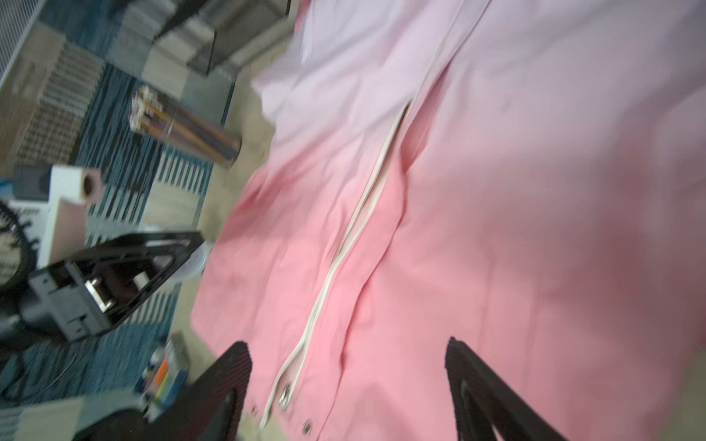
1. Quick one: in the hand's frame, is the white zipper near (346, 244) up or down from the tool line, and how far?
It's 0.071 m down.
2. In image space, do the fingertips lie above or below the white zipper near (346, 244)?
The fingertips appear below the white zipper near (346, 244) in the image.
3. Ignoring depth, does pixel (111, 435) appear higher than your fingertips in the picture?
No.
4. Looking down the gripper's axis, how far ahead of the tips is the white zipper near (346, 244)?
About 0.188 m along the axis.
